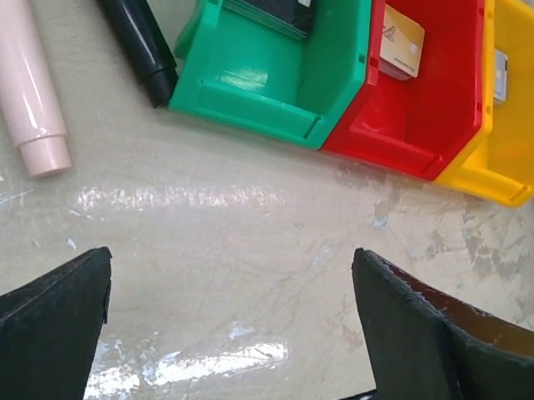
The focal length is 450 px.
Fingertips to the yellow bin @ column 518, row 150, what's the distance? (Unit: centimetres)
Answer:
41.0 centimetres
